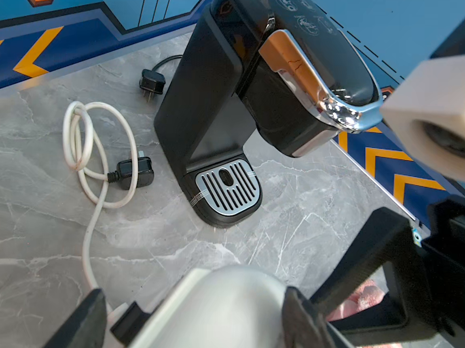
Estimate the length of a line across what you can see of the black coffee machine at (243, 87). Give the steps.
True size ≈ 25.8 cm
Edges: (162, 146), (332, 24)
Apparent size = √((332 - 162)² + (146 - 24)²) = 209 px
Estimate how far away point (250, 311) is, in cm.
9.5
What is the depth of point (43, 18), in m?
0.36
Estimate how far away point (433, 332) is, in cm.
14.3
